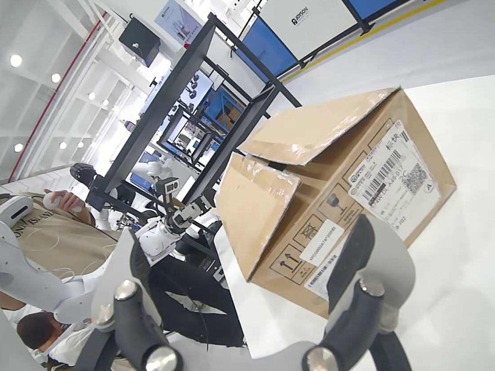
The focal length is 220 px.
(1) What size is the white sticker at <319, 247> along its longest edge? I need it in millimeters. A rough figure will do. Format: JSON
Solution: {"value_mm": 52}
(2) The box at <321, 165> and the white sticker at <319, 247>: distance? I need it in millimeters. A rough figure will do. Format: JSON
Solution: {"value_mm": 91}
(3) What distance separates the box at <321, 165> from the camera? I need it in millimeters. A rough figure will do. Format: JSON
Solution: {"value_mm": 236}
